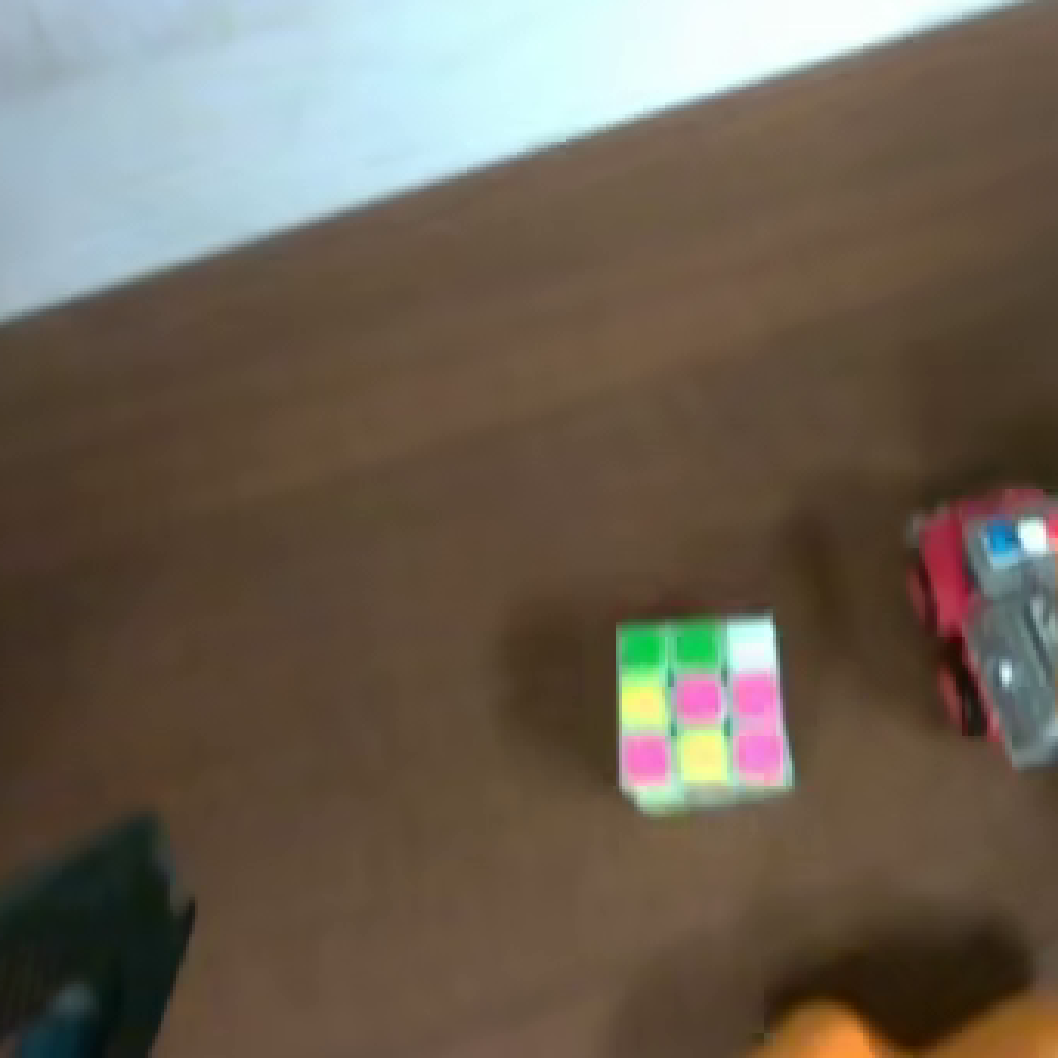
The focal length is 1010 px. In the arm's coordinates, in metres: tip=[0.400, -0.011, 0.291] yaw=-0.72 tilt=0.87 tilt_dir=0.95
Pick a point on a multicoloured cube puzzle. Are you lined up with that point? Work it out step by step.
Multicoloured cube puzzle: pixel (703, 737)
Spot straight below the gripper: (758, 917)
Offset right in the picture: about -0.015 m
Offset up in the picture: about 0.056 m
Picture right, in the arm's axes = (cos(yaw), sin(yaw)) = (cos(-0.72), sin(-0.72)) = (0.752, -0.659)
Picture up, in the arm's axes = (-sin(yaw), cos(yaw)) = (0.659, 0.752)
Move = offset right * picture right + offset up * picture up = -0.015 * (0.752, -0.659) + 0.056 * (0.659, 0.752) = (0.026, 0.052) m
New position = tip + move = (0.400, -0.011) + (0.026, 0.052) = (0.426, 0.041) m
Distance to move = sqrt(0.026^2 + 0.052^2) = 0.058 m
Lined up (within 0.02 m)? 0.058 >= 0.02, so no
